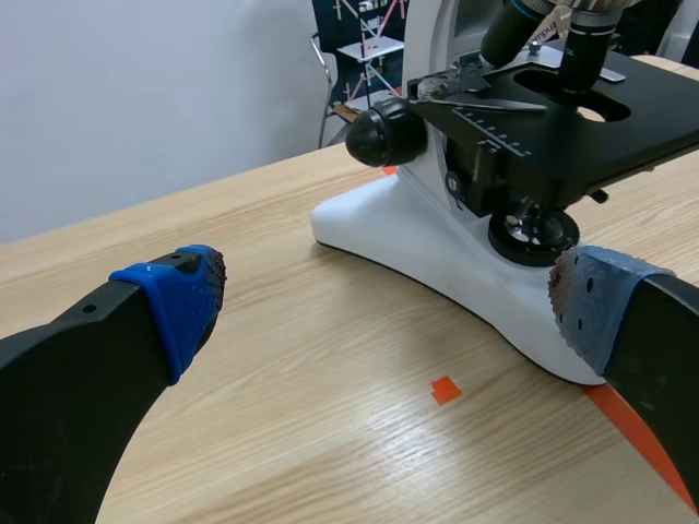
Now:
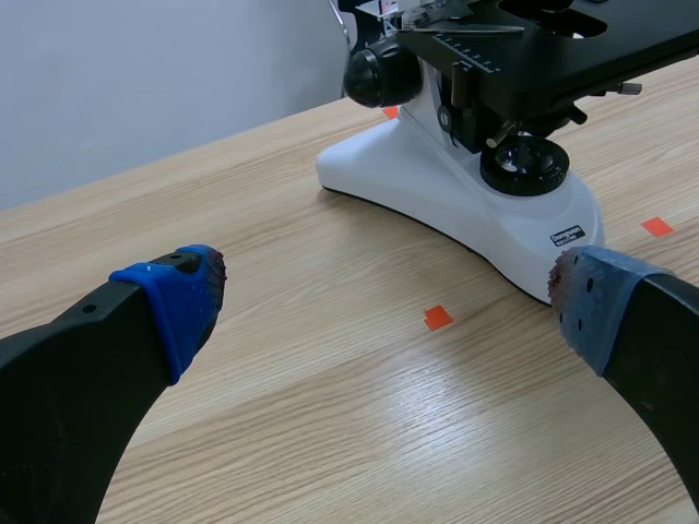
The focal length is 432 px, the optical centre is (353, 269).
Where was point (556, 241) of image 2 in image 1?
hidden
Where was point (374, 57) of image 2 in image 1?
[379, 117]
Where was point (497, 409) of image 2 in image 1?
[517, 498]
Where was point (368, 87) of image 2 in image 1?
[373, 148]
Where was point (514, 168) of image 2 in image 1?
[526, 238]
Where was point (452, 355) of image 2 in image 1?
[464, 433]
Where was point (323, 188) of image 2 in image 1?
[318, 242]
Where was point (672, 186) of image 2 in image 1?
[667, 248]
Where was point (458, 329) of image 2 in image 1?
[467, 403]
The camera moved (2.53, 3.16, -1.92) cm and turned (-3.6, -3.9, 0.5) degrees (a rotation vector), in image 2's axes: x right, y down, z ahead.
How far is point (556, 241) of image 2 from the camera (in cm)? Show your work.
In image 1: hidden, so can't triangulate
Depth: about 30.6 cm
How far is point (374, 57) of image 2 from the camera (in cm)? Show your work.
In image 1: (379, 117)
Lens distortion: small
Without the rotation = (379, 117) rotated by (3.6, 3.9, -0.5) degrees = (408, 84)
Shift in x = 408 - 374 = 34 px
Pixels from centre = 408 - 353 = 55 px
Depth = (focal length * move right - pixels from centre * move ahead) / shift = (432 * 2.53 - 55 * (-1.92)) / 34 = (1092.96 - (-105.6)) / 34 = 1198.56 / 34 = 35.3 cm
